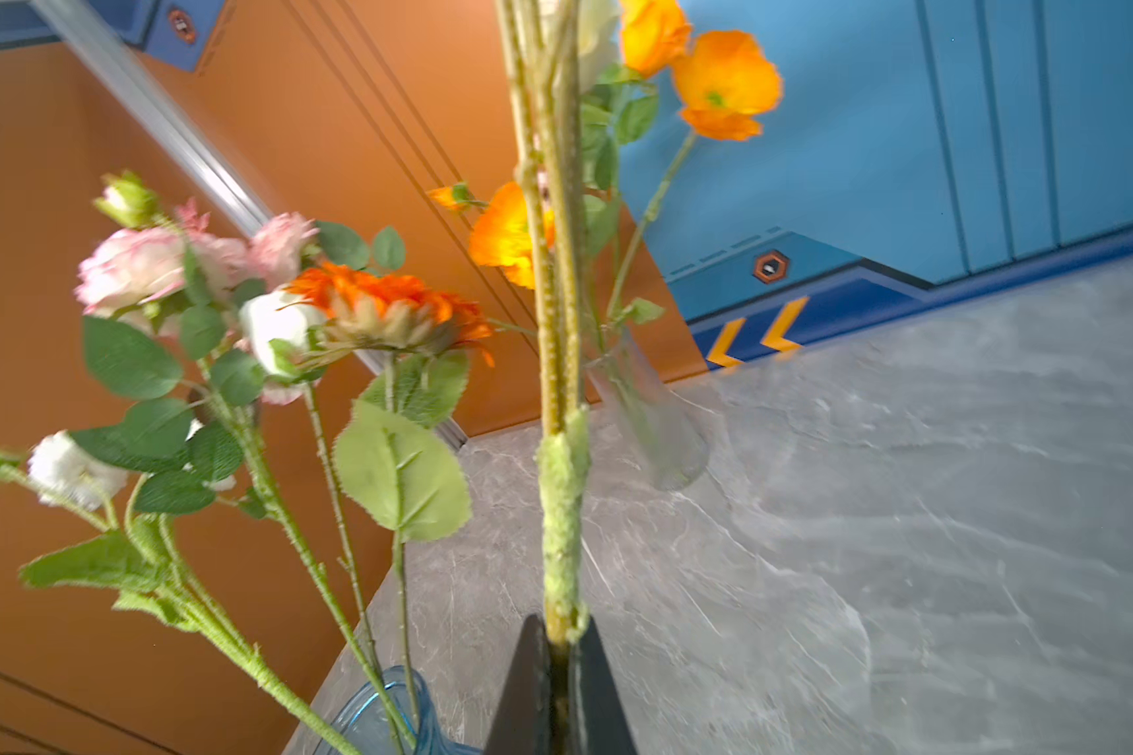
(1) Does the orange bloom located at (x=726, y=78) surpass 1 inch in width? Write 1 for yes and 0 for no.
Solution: 1
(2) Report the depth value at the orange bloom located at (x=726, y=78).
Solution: I'd estimate 24.2 centimetres.
